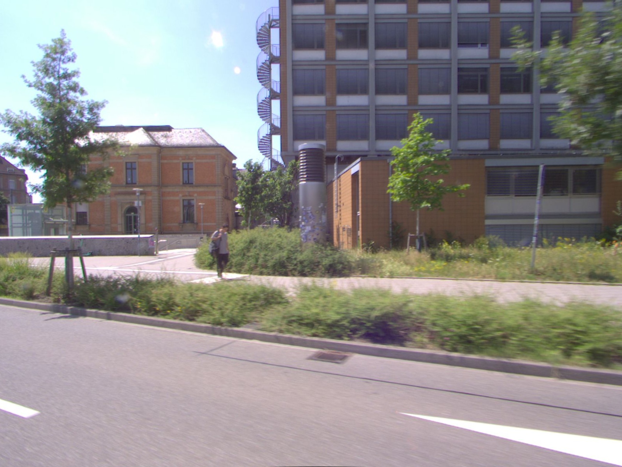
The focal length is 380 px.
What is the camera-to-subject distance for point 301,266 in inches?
488

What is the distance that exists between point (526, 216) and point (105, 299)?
19290 mm

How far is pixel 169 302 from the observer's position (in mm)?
7349

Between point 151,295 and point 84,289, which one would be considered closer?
point 151,295

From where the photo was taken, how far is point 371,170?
19840 millimetres

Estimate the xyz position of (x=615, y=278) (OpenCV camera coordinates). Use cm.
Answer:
(782, 110, 969)

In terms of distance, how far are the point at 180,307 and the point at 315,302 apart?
2.91m

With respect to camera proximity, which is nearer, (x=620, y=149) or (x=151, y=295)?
(x=620, y=149)

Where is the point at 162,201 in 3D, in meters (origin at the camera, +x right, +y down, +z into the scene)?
(-17.03, -3.49, 43.95)

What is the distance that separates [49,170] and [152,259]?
1336 centimetres

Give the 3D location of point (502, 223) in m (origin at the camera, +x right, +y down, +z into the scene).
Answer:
(9.81, -0.49, 19.46)

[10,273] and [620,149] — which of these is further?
[10,273]

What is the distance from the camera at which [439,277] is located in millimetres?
11273

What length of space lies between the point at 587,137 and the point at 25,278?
13410 millimetres

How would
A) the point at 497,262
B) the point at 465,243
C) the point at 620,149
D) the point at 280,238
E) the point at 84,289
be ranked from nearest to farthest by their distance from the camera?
the point at 620,149 < the point at 84,289 < the point at 497,262 < the point at 280,238 < the point at 465,243

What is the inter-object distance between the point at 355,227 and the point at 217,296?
1617 centimetres

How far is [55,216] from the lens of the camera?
36299 millimetres

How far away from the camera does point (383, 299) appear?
5.85m

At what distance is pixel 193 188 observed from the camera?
43885 millimetres

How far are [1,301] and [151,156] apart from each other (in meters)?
36.8

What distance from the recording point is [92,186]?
9638 mm

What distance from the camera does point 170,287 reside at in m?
7.76

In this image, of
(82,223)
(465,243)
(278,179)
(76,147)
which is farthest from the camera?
(82,223)
